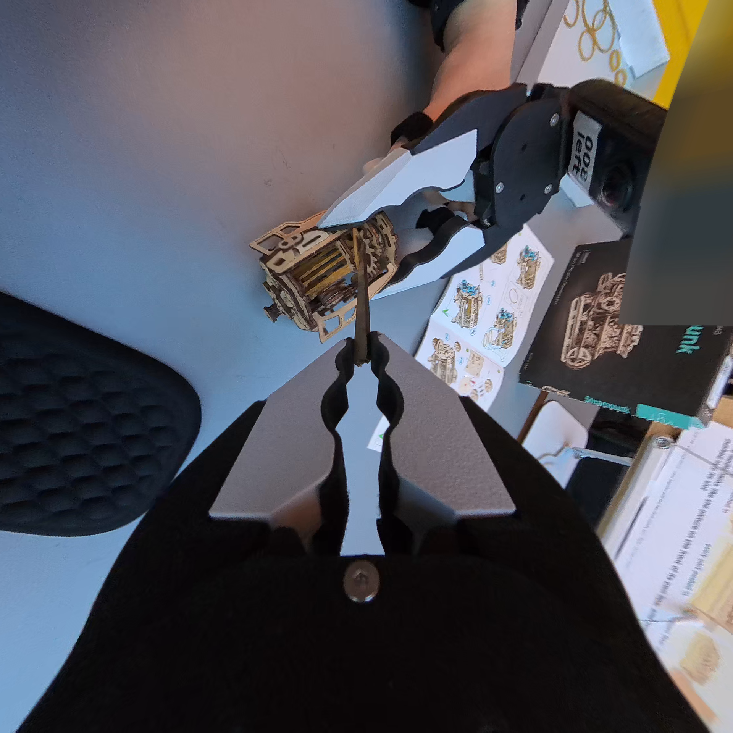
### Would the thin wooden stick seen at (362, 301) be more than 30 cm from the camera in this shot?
no

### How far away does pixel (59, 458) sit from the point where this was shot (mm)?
188 mm

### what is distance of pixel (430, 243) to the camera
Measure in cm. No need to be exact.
23 cm

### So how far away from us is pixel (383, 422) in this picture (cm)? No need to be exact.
32 cm

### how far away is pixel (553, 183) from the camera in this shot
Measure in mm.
208 mm

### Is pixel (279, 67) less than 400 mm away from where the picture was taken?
yes

